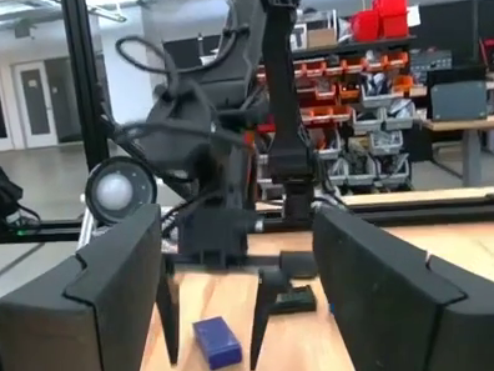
<question>How far the fingers are from the dark blue block at pixel (217, 342)?
(a) 1995 millimetres (b) 620 millimetres (c) 346 millimetres (d) 1112 millimetres</question>
<answer>(c) 346 millimetres</answer>
